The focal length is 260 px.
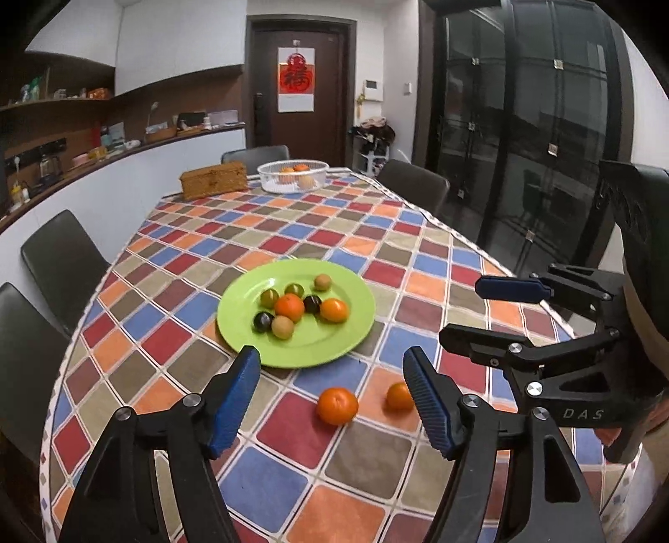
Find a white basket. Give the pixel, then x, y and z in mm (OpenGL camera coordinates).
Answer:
(292, 176), at (-124, 344, -769)

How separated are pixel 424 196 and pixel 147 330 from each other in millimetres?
787

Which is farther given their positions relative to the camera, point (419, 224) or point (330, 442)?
point (419, 224)

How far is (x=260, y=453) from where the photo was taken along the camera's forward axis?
202 millimetres

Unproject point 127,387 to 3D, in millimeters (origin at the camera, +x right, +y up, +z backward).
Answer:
(-266, -135, -235)

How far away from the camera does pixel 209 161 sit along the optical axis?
1593mm

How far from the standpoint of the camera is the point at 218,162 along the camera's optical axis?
1630mm

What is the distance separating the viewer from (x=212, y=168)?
0.84m

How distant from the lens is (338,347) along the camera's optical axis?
11.53 inches

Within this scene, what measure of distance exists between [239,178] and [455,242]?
0.76 metres

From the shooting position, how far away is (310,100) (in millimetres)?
1939

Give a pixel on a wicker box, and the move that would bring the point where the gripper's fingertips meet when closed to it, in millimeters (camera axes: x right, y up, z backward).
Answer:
(213, 180), offset (-429, 413, -681)

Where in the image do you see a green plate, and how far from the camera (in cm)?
(334, 349), 29.1 cm

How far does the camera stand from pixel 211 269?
0.45m

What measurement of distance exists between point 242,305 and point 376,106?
2.40m

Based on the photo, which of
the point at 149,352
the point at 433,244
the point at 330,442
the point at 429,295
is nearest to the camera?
the point at 330,442

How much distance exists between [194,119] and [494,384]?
2279mm

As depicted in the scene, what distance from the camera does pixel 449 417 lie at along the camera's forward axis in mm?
71

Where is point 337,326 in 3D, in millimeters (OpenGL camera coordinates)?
(7, -56, -337)

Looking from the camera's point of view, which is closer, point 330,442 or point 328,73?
point 330,442
